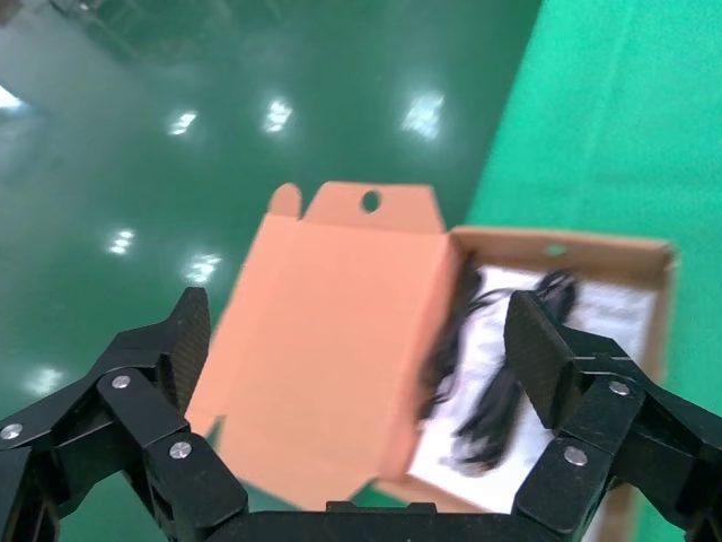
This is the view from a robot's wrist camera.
[INFO] the lid at (325, 329) depth: 47.5 cm
[INFO] point (571, 252) depth value: 40.9 cm
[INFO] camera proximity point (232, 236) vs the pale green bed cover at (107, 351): Not in this picture
